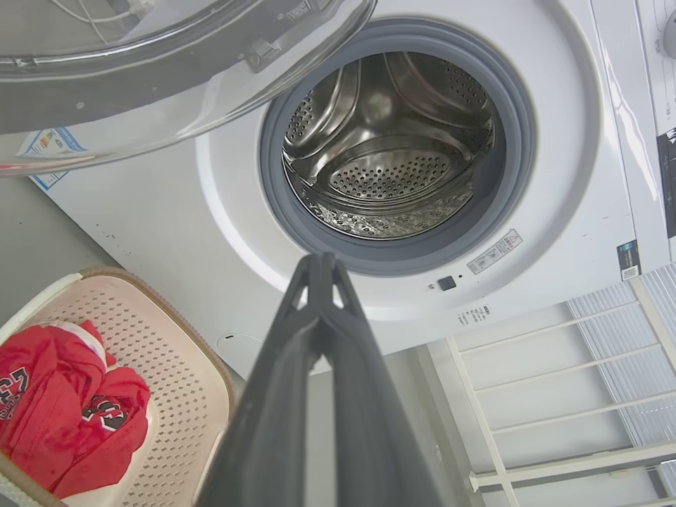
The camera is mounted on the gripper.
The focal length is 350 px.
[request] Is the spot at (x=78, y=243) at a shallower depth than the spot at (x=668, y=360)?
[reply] yep
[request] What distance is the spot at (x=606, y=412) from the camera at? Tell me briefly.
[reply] Around 159 cm.
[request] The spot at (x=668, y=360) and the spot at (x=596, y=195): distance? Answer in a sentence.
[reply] That's roughly 168 cm.
